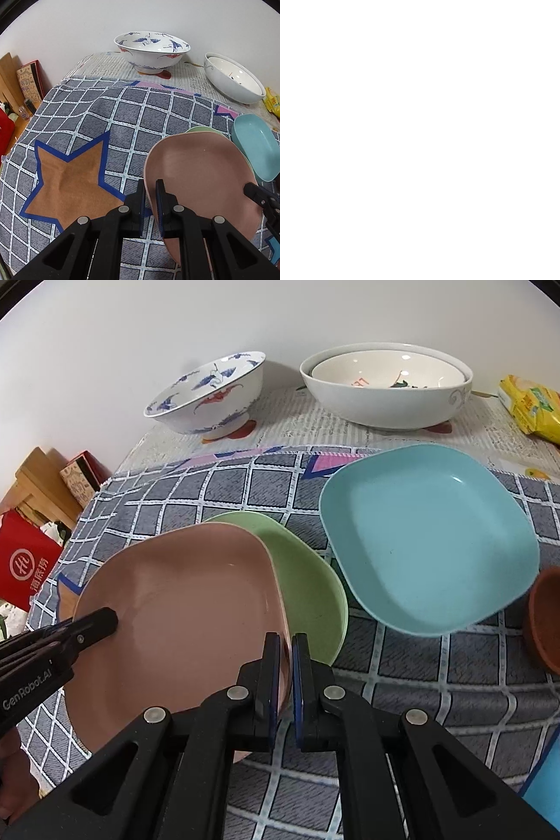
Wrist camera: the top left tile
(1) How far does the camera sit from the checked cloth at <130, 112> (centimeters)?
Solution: Looks like 20.4 centimeters.
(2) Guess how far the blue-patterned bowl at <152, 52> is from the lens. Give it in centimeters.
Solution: Approximately 20.4 centimeters.
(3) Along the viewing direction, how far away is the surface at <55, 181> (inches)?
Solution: It's 5.7 inches away.
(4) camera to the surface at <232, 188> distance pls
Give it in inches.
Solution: Close to 5.1 inches.
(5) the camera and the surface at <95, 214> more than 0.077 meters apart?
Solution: Yes
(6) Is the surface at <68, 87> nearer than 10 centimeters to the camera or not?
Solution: No
